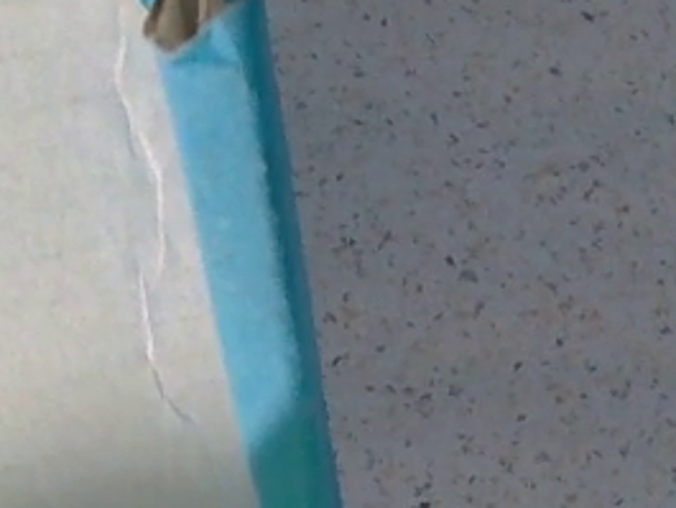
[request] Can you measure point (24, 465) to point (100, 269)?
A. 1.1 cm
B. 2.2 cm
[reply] B.
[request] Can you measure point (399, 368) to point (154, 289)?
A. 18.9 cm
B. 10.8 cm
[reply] A.
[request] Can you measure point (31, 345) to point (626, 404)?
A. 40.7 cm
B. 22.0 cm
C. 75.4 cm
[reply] B.
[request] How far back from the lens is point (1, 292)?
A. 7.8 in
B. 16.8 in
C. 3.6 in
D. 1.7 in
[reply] C.
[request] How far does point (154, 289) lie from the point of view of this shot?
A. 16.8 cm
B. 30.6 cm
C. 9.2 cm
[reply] C.
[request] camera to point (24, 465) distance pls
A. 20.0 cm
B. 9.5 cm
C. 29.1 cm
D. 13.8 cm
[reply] B.
